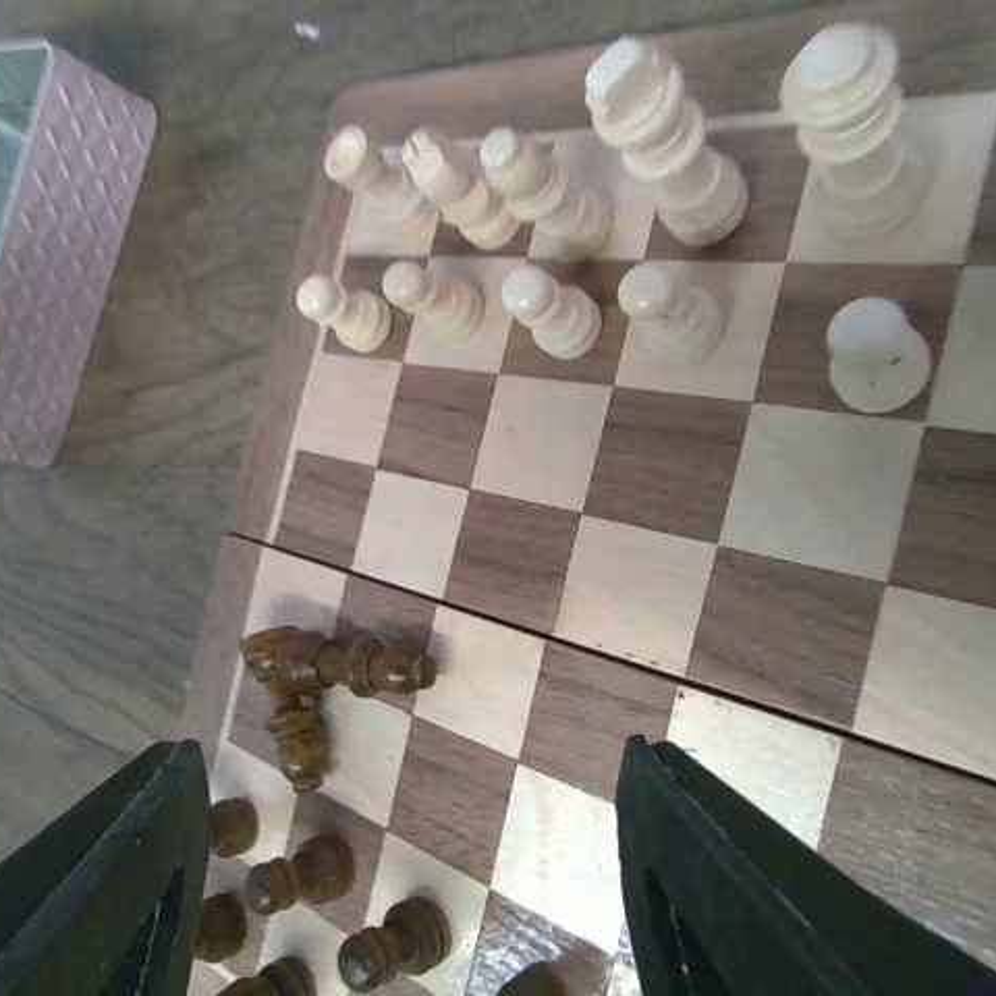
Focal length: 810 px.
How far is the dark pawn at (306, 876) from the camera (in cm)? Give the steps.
True size ≈ 2.9 cm
Opposite edges: (248, 906), (352, 854)
Size in pixels = √((352 - 248)² + (906 - 854)²) = 116 px
Distance = focal length × true size / size in pixels = 810 × 2.9 / 116 = 20.2 cm
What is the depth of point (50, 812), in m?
0.33
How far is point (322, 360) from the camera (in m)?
0.24
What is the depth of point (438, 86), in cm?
22.8
